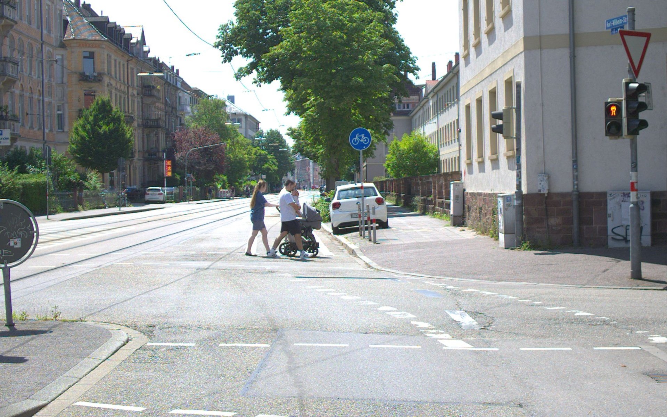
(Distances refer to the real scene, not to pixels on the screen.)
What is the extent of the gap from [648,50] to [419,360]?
9606 mm

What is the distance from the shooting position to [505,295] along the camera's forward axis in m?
16.3

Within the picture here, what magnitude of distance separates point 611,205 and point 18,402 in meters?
16.5

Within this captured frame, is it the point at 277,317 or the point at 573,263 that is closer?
the point at 277,317

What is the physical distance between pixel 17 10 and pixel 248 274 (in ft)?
203

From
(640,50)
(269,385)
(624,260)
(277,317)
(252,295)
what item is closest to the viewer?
(269,385)

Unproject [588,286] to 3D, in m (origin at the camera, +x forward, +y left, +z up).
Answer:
(18.14, -3.92, -1.24)

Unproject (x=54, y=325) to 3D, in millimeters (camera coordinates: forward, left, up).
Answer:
(12045, 2801, -1222)

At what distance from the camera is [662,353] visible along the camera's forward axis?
36.1 ft

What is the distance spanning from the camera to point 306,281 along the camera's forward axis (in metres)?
18.8

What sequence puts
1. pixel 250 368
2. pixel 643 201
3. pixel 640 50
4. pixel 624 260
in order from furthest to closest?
pixel 643 201 > pixel 624 260 > pixel 640 50 > pixel 250 368

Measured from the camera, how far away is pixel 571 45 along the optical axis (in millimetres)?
22958

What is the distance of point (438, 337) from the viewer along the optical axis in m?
12.1

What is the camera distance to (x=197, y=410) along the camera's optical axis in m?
8.14

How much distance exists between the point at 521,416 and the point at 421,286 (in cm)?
961

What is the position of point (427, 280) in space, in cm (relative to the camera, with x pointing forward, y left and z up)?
(1936, -156, -124)

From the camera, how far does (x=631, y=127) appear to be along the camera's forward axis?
18226mm

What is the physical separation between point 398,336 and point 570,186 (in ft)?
38.5

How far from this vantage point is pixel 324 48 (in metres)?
51.1

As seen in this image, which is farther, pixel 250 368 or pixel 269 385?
pixel 250 368

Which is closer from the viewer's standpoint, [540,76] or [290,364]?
[290,364]

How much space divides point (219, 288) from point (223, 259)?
6847 millimetres

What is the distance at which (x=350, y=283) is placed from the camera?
18133 millimetres
